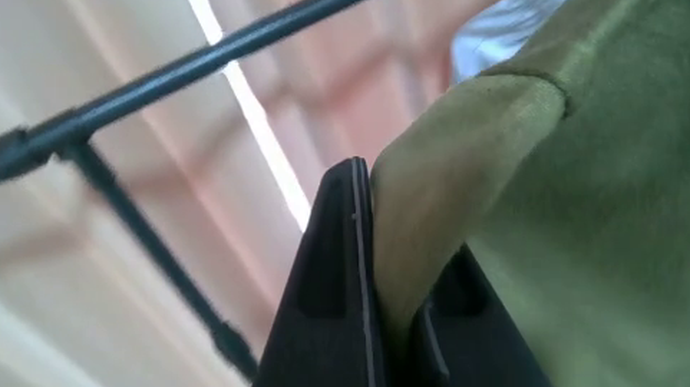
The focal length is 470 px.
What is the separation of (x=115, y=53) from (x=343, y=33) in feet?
0.786

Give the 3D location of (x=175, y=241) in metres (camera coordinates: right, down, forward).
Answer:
(-0.223, 0.063, 0.612)

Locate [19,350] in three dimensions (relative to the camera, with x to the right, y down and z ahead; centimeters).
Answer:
(-39.9, 19.3, 56.2)

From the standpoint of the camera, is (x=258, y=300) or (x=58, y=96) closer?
(x=58, y=96)

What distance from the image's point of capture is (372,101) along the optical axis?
0.588m

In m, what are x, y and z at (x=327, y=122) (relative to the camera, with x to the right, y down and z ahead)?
(-0.022, -0.090, 0.595)

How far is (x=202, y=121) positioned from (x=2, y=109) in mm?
183

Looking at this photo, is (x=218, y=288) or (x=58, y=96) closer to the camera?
(x=58, y=96)

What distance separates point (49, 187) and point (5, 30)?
6.13 inches

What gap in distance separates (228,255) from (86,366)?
0.245 m

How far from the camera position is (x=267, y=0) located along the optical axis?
0.505 metres

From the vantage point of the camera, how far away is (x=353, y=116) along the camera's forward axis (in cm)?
59.7

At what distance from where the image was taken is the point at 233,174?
558 millimetres

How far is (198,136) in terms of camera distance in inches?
20.35

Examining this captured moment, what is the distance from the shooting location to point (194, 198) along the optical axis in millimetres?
571

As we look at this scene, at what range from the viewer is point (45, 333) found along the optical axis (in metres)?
0.574

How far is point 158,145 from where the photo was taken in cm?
51.7

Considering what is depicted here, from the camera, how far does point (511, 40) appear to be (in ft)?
1.745

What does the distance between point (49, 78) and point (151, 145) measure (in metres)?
0.115

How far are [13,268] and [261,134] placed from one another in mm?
316
